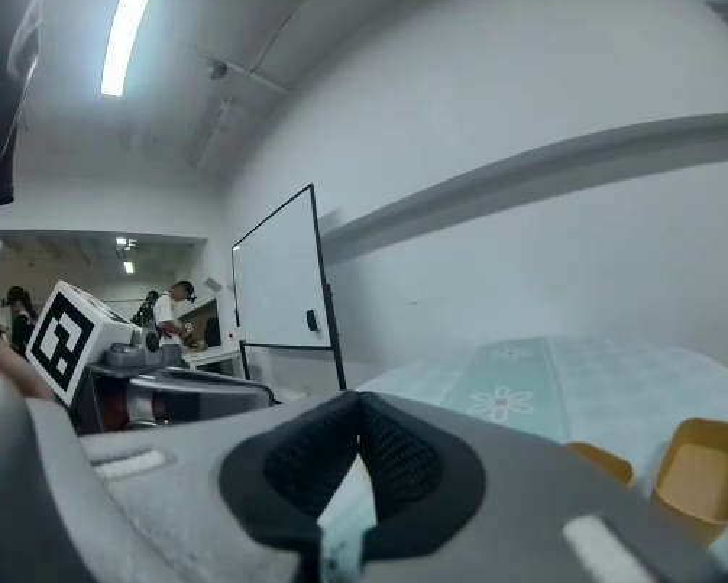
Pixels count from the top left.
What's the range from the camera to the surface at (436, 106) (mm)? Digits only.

842

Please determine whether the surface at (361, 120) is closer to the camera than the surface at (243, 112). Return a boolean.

true

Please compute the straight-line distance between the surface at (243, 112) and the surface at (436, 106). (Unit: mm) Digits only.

1968

